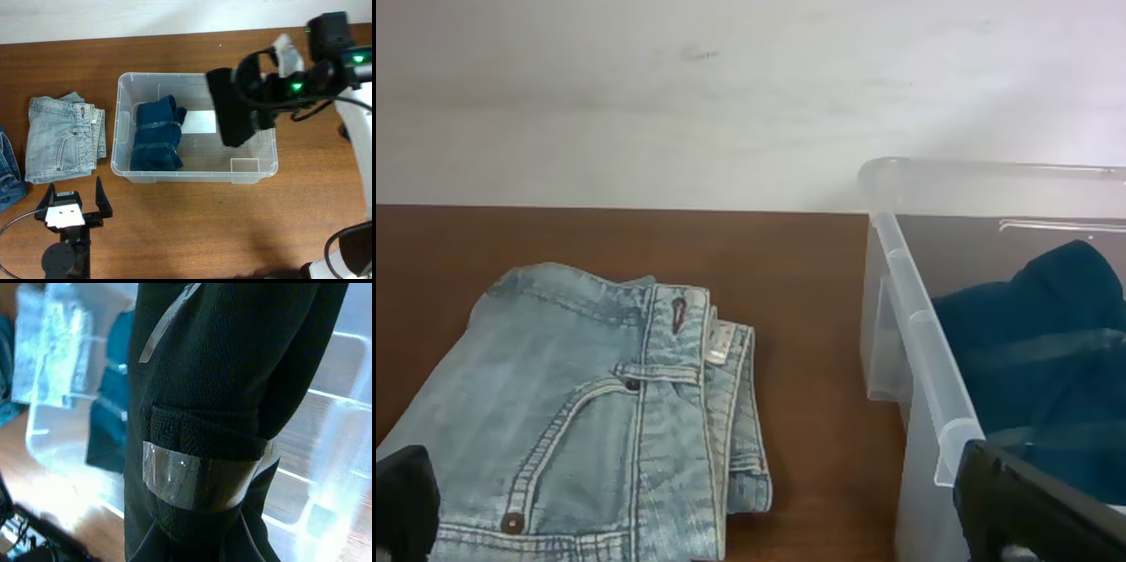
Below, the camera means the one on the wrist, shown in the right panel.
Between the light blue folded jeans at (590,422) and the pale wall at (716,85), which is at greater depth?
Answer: pale wall
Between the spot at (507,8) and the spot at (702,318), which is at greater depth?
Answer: spot at (507,8)
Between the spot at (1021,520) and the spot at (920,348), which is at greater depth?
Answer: spot at (920,348)
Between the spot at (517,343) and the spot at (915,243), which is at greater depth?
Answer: spot at (915,243)
